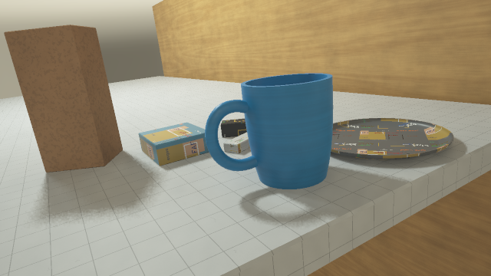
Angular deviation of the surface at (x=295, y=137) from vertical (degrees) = 4
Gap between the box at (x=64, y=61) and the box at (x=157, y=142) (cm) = 2.9
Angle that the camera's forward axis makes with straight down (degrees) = 74
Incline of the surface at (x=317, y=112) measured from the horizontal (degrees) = 89
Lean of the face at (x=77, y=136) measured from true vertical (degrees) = 0
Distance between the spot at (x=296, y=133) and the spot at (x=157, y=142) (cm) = 16.9
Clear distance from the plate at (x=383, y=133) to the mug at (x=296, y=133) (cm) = 1.8
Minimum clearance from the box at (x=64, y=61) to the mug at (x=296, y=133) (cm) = 16.1
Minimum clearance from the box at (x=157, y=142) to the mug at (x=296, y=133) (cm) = 8.4
